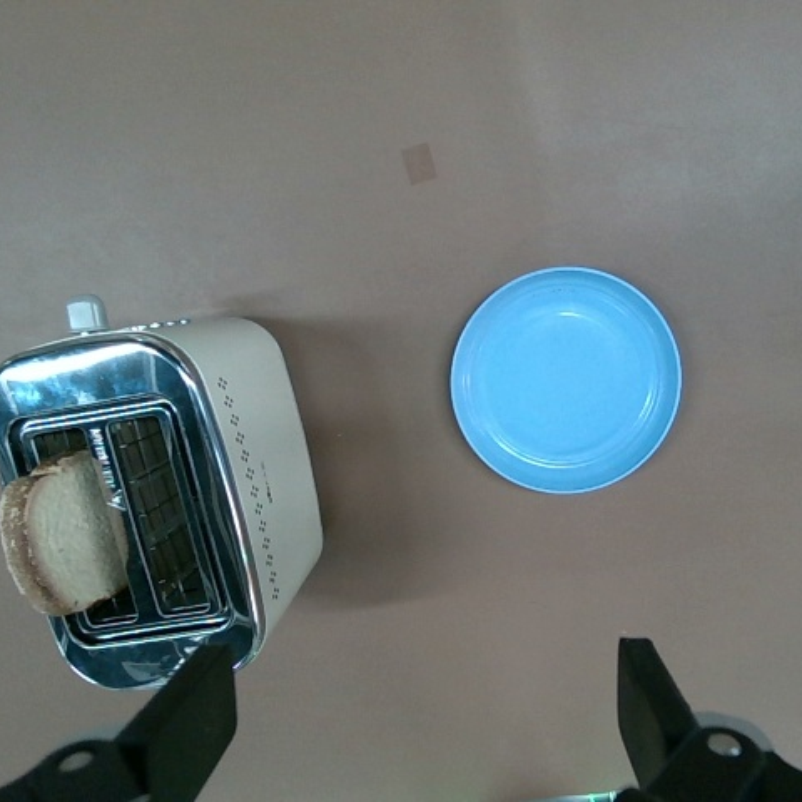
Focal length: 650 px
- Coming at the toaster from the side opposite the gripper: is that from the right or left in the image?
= left
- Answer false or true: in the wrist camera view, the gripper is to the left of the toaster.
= false
